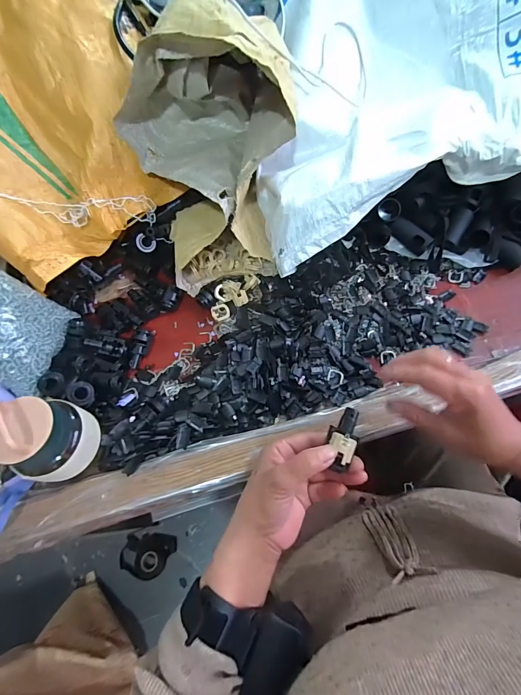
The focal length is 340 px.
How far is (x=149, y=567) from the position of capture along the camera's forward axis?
94.2 cm

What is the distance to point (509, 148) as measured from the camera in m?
0.421

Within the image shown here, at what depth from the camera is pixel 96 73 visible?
1.342 ft

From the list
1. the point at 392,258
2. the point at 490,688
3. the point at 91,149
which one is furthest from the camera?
the point at 392,258

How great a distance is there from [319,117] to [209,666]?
0.591 m

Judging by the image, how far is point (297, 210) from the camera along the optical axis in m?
0.430

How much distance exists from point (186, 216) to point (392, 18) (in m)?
0.398

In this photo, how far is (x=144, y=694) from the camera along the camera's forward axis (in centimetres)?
25.7

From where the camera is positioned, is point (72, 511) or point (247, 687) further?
point (72, 511)

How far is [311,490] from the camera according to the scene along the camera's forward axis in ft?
1.055

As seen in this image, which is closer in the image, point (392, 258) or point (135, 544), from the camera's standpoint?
point (392, 258)

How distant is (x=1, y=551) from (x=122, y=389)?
193 millimetres

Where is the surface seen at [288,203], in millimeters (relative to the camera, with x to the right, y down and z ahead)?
(36, -189, 436)

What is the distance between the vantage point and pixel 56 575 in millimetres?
1000

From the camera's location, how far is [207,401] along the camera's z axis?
0.427 m

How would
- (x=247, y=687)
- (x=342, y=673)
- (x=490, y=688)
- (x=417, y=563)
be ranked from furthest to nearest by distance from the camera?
(x=417, y=563), (x=247, y=687), (x=342, y=673), (x=490, y=688)

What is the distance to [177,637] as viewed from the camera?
26.5cm

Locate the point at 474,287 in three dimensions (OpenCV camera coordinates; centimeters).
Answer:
(31.1, -8.9, 49.2)

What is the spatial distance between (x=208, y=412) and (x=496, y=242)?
18.56 inches

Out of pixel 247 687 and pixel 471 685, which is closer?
pixel 471 685

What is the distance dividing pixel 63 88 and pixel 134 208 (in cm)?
16.0

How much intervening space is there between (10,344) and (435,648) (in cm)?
44.8

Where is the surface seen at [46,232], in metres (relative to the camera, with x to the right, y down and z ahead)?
(-0.282, -0.153, 0.445)
